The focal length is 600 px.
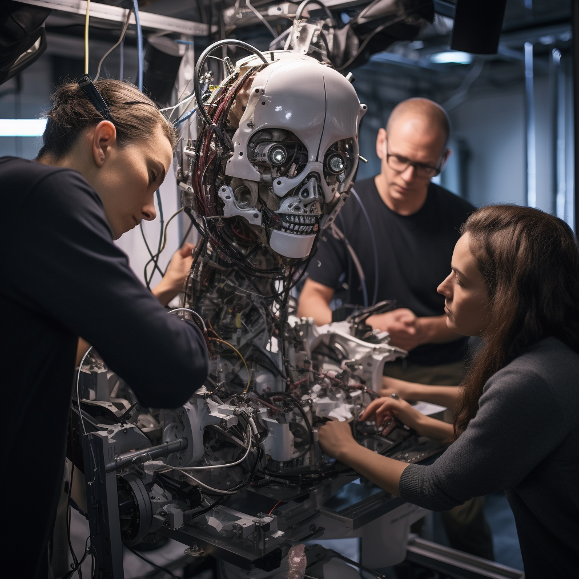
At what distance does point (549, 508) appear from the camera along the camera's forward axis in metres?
1.40

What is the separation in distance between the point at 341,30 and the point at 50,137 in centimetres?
152

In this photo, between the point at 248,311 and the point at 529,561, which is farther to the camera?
the point at 248,311

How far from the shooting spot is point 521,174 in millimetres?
6795

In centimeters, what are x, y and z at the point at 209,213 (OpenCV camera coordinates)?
(-25, -23, 184)

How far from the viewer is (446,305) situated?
5.60ft

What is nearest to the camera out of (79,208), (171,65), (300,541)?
(79,208)

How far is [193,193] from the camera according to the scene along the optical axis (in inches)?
73.9

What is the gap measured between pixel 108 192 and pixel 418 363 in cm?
194

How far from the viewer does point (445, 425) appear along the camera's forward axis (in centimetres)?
204

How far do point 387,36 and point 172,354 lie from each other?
1.95 metres

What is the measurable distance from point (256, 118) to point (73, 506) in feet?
4.62

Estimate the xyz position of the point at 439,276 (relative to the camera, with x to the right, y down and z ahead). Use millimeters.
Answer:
(713, -61, 2838)

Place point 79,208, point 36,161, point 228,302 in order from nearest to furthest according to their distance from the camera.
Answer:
1. point 79,208
2. point 36,161
3. point 228,302

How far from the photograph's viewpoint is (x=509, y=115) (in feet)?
22.2

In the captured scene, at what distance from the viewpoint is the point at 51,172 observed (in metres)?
1.01

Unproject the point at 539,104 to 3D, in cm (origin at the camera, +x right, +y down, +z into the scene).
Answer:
(267, -197, 637)

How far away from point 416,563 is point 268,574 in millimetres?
1167

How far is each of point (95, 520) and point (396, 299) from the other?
5.95ft

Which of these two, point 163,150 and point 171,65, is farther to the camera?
point 171,65

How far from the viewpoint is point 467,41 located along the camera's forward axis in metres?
2.45

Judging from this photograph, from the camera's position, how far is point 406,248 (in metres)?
2.89

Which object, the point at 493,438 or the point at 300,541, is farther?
the point at 300,541
